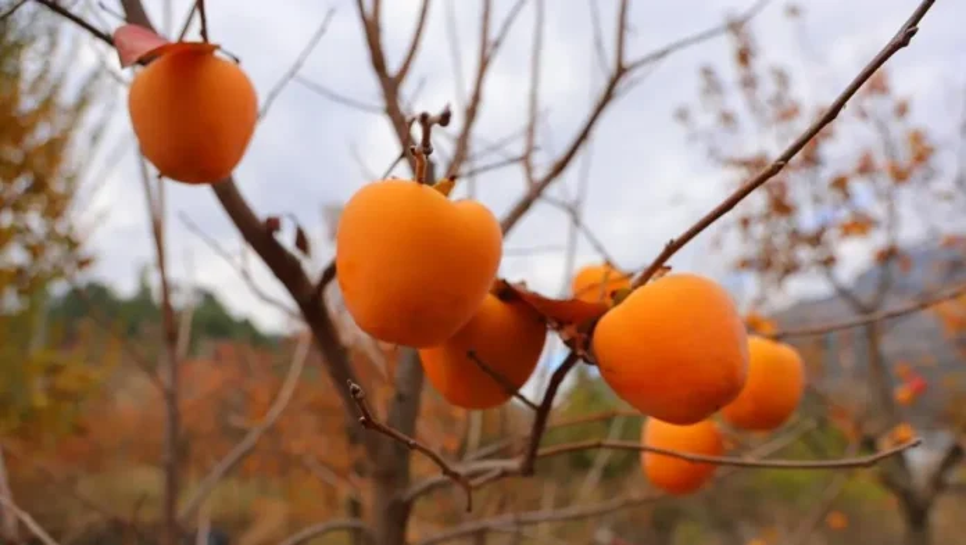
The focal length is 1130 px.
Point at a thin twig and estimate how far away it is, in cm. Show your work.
Position in the image: (732, 461)
Opposite edges: (543, 450), (918, 444)
Size in pixels = √((918 - 543)² + (450 - 444)²) = 375 px
True size ≈ 18.2 cm
Depth = focal length × true size / size in pixels = 1130 × 18.2 / 375 = 54.8 cm
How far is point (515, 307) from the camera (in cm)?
54.6
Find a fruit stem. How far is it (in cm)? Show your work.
Position in the image: (426, 140)
Opposite edges: (417, 180), (447, 104)
Size in pixels = √((447 - 417)² + (180 - 104)²) = 82 px
True size ≈ 3.6 cm
Depth = focal length × true size / size in pixels = 1130 × 3.6 / 82 = 49.6 cm
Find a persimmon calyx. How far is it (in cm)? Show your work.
Position in the image: (150, 45)
Opposite edges: (114, 43), (219, 47)
Size in pixels = √((219 - 114)² + (47 - 43)²) = 105 px
True size ≈ 5.0 cm
Depth = focal length × true size / size in pixels = 1130 × 5.0 / 105 = 53.8 cm
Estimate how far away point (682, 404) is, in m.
0.505
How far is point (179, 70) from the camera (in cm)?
55.1
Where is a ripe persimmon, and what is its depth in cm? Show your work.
Position in the image: (414, 261)
Opposite edges: (337, 228), (487, 293)
Size in pixels = √((487 - 337)² + (293 - 228)²) = 163 px
True size ≈ 6.9 cm
Depth = focal length × true size / size in pixels = 1130 × 6.9 / 163 = 47.8 cm
